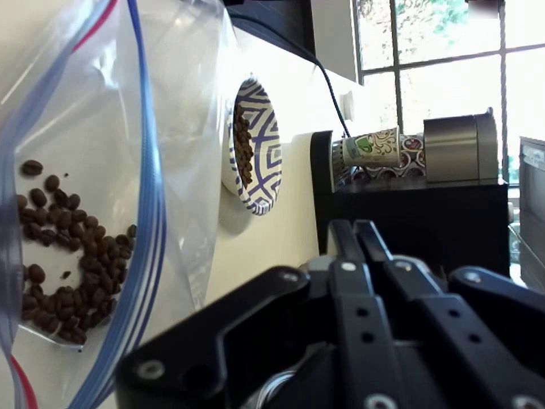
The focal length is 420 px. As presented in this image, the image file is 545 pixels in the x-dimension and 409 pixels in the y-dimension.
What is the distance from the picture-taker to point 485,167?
758 millimetres

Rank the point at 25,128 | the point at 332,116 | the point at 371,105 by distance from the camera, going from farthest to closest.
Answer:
the point at 371,105
the point at 332,116
the point at 25,128

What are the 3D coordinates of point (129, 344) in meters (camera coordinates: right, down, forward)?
(-0.059, 0.058, 0.172)

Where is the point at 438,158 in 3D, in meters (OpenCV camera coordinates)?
(0.320, -0.089, 0.803)

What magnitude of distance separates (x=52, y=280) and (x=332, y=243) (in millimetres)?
170

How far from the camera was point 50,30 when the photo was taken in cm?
24.1

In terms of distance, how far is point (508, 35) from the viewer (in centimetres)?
354.1

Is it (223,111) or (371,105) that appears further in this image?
(371,105)

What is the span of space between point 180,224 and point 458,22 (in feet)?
13.734

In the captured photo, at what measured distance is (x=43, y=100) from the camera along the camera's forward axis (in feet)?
0.538

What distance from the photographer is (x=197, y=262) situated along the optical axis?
0.717ft

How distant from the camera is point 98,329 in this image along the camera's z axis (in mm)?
259

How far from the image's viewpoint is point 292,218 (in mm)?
659

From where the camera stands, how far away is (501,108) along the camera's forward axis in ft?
12.078

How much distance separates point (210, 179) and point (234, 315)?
5.53 inches

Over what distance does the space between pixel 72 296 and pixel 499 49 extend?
4.182 m

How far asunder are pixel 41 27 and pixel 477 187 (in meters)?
0.665

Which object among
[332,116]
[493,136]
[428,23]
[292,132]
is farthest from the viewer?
[428,23]

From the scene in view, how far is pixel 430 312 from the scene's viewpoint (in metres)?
0.097

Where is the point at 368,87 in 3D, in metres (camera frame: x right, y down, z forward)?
(0.943, -1.145, 4.085)

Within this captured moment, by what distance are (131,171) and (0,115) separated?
99 millimetres

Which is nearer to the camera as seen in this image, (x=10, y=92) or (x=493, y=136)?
(x=10, y=92)

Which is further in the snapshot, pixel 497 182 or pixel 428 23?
pixel 428 23
